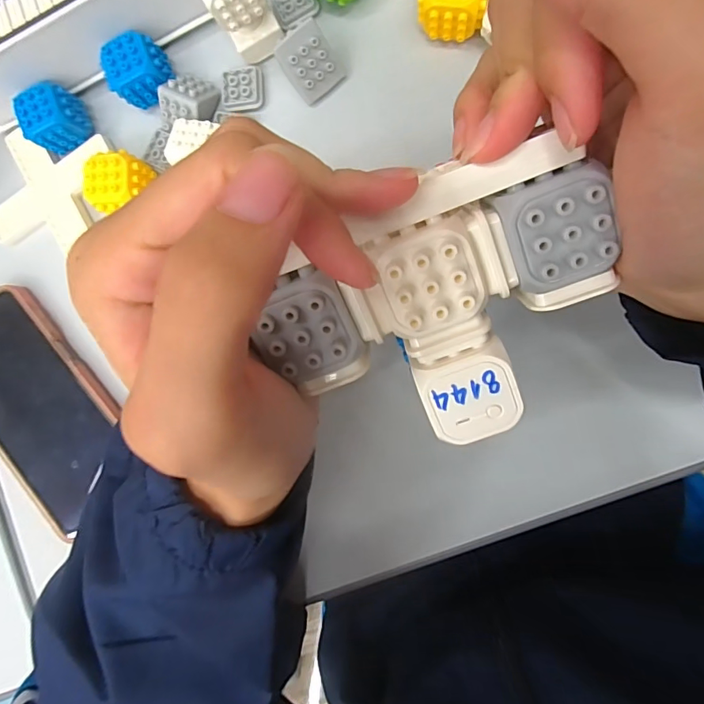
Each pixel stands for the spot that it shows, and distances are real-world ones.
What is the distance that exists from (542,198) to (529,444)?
7.34 inches

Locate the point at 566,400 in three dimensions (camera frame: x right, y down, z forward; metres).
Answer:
(0.125, 0.027, 0.266)

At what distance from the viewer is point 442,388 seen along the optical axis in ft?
0.466

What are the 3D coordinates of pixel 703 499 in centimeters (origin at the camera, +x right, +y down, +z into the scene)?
(27.9, 11.5, 36.8)

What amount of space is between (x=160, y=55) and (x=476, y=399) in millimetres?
288

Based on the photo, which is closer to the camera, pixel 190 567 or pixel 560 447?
pixel 190 567

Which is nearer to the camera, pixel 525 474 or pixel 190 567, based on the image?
pixel 190 567

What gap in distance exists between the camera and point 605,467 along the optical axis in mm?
262

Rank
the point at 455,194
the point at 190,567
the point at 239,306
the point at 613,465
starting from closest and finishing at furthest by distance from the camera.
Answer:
the point at 239,306 < the point at 455,194 < the point at 190,567 < the point at 613,465

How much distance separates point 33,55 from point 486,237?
310 millimetres

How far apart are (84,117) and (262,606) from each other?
1.029 feet

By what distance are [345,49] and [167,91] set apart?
0.377 ft

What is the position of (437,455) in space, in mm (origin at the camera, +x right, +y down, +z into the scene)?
(51, 60, 273)

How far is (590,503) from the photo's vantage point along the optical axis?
0.264 m

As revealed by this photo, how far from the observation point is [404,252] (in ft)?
0.404

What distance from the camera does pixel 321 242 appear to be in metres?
0.102

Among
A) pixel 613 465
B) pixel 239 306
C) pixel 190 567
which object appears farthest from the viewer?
pixel 613 465

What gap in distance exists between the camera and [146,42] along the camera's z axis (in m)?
0.260

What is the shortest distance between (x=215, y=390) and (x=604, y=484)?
0.253 meters

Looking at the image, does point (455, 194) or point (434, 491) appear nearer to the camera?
point (455, 194)

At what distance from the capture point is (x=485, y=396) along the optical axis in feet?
0.467

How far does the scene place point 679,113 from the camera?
81 millimetres

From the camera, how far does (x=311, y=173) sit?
10.8cm
